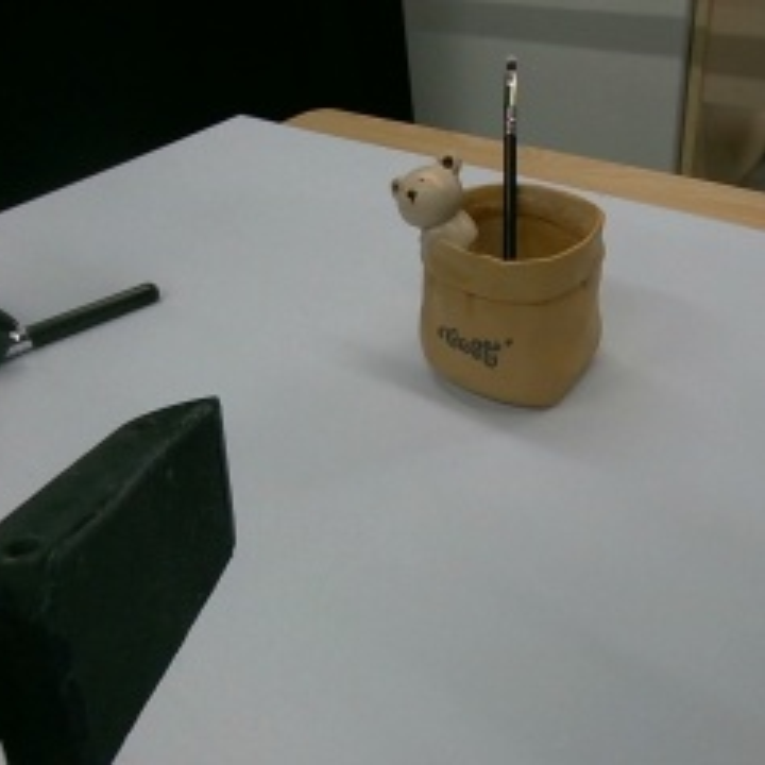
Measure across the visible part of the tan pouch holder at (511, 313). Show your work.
Real size ≈ 7.4 cm
Edges: (425, 296), (597, 296)
Apparent size = 597 - 425 = 172 px
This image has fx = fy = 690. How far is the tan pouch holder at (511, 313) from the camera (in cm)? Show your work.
Depth = focal length × real size / apparent size = 690 × 7.4 / 172 = 29.7 cm
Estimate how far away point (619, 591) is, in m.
0.237
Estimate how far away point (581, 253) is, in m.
0.270
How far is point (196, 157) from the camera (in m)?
0.605
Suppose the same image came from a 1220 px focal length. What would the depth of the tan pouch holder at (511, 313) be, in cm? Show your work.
Depth = focal length × real size / apparent size = 1220 × 7.4 / 172 = 52.5 cm
